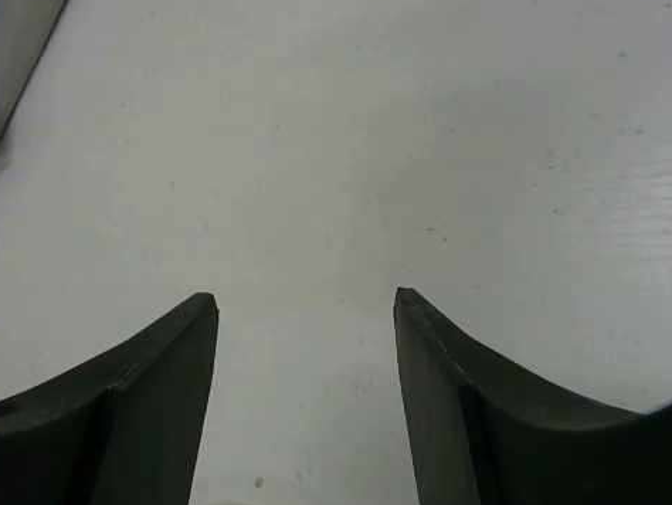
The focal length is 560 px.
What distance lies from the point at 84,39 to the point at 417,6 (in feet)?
0.852

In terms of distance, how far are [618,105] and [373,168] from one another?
0.333ft

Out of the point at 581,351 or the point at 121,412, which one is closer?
the point at 121,412

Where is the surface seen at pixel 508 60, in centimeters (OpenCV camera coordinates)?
(7.0, -7.9, 22.7)

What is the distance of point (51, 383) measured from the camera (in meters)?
0.088

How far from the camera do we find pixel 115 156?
13.86 inches

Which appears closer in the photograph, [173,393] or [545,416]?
[545,416]

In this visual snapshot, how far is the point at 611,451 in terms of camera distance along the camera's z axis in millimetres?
43

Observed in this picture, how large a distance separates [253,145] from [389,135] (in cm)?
7.9

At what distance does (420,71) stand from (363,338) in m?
0.121

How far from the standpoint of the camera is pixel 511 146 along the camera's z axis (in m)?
0.222

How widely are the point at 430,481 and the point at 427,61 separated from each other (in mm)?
192

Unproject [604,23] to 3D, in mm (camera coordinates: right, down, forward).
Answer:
(101, -86, 208)

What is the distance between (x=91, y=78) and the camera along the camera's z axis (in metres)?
0.378

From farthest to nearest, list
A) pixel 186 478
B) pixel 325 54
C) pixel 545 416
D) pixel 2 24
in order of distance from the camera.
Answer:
pixel 2 24, pixel 325 54, pixel 186 478, pixel 545 416

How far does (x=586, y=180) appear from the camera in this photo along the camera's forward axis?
0.676 feet

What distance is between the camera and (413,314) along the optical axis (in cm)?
12.2

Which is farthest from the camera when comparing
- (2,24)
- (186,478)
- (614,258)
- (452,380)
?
(2,24)

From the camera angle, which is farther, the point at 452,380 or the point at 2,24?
the point at 2,24

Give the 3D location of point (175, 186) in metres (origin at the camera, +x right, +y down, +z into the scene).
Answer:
(-0.093, -0.038, 0.319)

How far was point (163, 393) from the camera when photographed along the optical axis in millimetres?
100

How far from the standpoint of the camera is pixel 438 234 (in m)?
0.234

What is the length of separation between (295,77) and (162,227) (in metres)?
0.116
